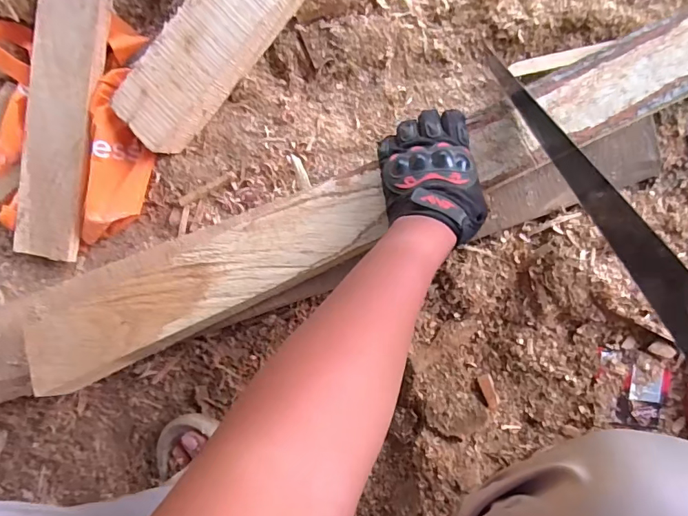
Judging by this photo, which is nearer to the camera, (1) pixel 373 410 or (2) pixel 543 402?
(1) pixel 373 410

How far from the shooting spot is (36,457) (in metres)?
0.72

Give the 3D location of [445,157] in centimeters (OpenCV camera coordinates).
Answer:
(10.0, -9.5, 42.8)

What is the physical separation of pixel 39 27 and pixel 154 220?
0.28 metres

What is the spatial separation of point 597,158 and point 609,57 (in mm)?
100

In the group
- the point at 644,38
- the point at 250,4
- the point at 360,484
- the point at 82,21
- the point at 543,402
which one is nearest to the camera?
the point at 360,484

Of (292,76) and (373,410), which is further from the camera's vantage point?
(292,76)

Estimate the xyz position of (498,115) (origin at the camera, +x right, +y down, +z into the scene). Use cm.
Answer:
(16.7, -15.0, 47.0)

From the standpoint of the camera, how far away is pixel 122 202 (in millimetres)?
665

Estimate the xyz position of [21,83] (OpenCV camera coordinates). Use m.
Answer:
(-0.430, -0.233, 0.707)

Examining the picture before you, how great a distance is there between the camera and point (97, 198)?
65.9 cm

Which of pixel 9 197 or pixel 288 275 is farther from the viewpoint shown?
pixel 9 197

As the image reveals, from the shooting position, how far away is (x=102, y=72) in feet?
2.18

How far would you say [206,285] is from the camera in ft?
1.75

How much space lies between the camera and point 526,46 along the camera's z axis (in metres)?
0.53

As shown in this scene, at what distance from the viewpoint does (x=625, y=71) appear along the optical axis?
1.426 ft

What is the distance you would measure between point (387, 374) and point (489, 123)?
1.009ft

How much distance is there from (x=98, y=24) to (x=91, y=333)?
0.39m

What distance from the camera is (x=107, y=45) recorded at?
66.4 centimetres

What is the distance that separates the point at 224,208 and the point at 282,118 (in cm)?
14.4

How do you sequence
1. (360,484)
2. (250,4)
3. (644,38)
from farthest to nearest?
(250,4) → (644,38) → (360,484)

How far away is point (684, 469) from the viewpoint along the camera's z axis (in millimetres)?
180

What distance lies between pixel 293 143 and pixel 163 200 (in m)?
0.21
